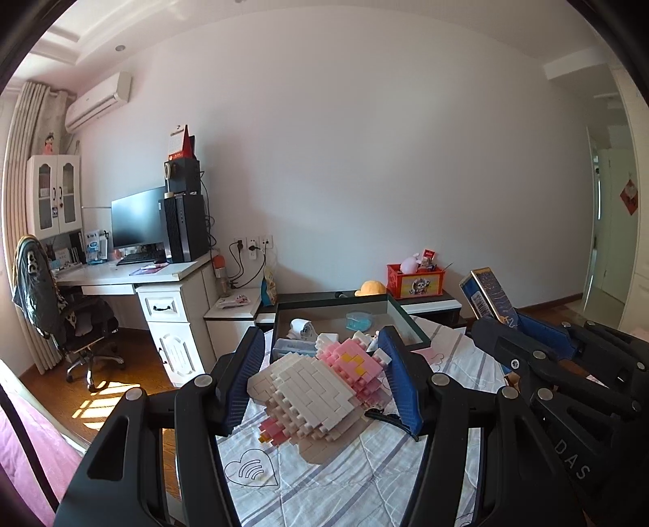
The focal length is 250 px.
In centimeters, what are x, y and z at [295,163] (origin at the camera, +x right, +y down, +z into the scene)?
(-14.4, -63.8, 144.4)

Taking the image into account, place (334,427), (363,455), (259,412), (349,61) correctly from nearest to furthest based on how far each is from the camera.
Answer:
1. (334,427)
2. (363,455)
3. (259,412)
4. (349,61)

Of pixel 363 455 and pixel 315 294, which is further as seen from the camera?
pixel 315 294

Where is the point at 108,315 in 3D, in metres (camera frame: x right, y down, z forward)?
(-1.489, 0.342, 1.268)

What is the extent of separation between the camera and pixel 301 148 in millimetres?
1422

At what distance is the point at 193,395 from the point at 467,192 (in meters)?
1.89

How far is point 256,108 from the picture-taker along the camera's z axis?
1344mm

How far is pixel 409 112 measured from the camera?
1363 mm

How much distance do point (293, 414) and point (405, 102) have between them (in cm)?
181.7

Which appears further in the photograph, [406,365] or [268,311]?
[268,311]

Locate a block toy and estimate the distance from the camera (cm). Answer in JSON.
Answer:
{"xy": [321, 389], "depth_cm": 7.9}

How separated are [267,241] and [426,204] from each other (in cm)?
107.2

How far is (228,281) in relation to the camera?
1537mm

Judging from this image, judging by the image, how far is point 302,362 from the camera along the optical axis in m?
0.09

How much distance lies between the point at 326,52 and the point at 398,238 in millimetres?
1408

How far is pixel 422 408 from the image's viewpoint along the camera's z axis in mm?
65

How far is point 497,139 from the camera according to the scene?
138.6 centimetres

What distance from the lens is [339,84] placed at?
131.3 cm
